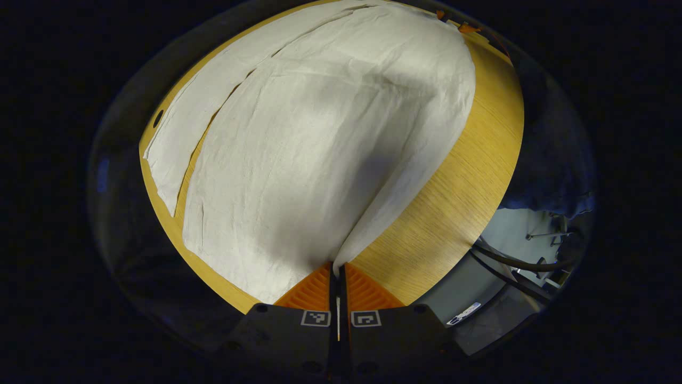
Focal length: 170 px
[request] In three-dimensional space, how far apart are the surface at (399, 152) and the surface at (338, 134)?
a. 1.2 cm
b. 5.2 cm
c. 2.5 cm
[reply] b
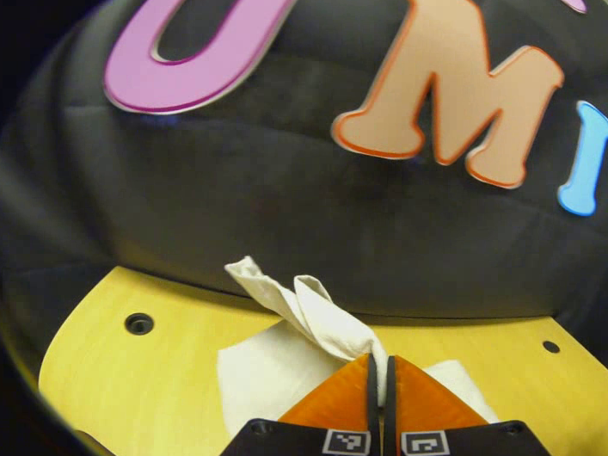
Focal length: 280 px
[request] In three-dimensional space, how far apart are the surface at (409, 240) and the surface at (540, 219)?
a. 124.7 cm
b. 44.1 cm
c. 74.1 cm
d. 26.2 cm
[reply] d
